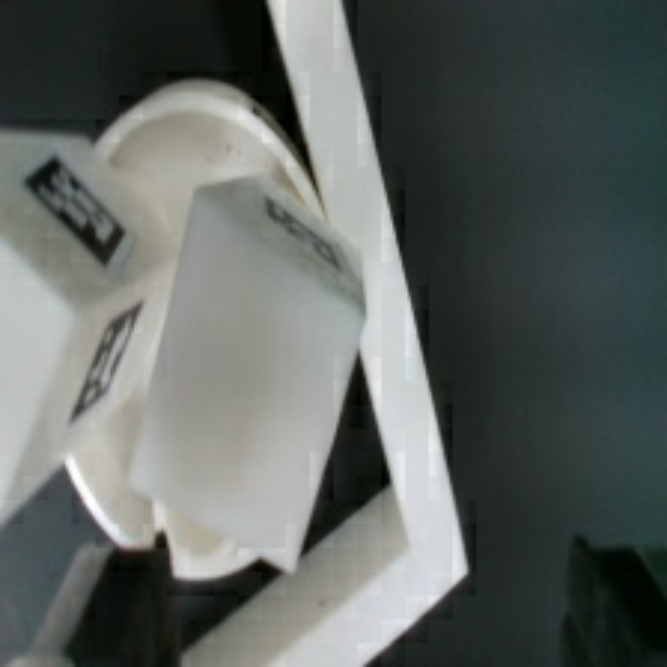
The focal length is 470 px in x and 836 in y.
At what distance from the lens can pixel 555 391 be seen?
0.723 feet

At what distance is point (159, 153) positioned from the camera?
0.167m

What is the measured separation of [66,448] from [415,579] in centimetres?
12.8

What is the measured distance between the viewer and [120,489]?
17.8 cm

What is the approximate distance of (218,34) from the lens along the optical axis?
0.169m

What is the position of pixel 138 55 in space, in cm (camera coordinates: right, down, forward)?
(-7.0, -5.4, 16.7)

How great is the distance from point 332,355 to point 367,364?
3.13 inches

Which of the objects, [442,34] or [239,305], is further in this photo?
[442,34]

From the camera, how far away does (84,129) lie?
168 millimetres

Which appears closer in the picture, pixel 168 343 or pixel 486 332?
pixel 168 343

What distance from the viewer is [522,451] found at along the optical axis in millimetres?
224

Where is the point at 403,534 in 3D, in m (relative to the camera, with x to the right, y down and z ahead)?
(0.026, 0.047, 0.191)

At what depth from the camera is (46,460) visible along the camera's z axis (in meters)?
0.116

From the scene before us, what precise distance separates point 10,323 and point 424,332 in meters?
0.150

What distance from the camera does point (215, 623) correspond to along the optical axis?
21.3cm

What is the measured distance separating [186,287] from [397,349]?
0.098 m

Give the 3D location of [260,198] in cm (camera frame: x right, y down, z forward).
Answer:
(-1.9, -1.8, 11.3)

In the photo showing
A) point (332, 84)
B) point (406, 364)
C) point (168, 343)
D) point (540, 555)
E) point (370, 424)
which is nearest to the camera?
point (168, 343)

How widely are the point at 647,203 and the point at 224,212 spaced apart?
0.203 m

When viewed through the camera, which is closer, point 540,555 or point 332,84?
point 332,84

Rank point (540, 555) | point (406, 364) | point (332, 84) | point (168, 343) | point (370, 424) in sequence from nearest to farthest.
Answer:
point (168, 343), point (332, 84), point (406, 364), point (370, 424), point (540, 555)

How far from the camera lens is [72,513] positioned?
0.194 metres

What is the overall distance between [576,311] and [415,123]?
9.2 cm
